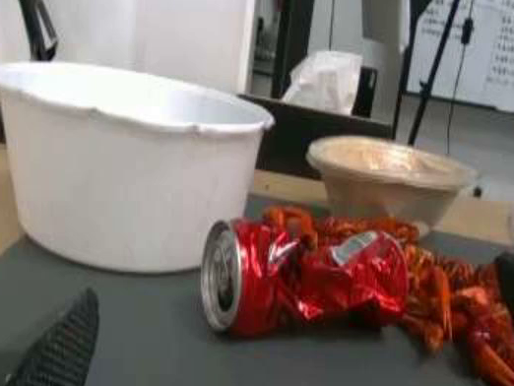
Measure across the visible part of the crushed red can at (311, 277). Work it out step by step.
Actual span ~ 13.4 cm
Opposite edges: (201, 277), (407, 277)
Span in the image = 407 - 201 = 206 px
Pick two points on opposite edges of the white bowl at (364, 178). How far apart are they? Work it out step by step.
Actual span ~ 14.4 cm
Opposite edges: (315, 168), (455, 197)
Span in the image = sqrt((455 - 315)**2 + (197 - 168)**2) = 143 px
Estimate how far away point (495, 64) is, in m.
2.44
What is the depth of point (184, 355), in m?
0.27
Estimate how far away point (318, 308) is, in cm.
30.4
